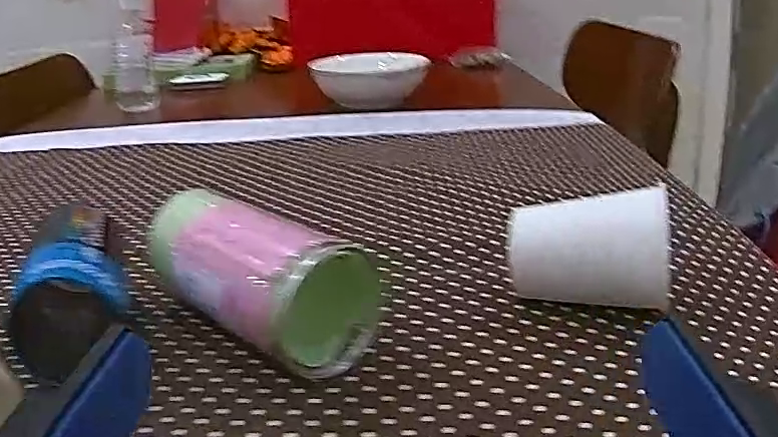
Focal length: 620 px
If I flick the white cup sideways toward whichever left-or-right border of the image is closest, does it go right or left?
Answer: Right.
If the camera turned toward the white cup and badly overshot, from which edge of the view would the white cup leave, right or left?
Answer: Left.
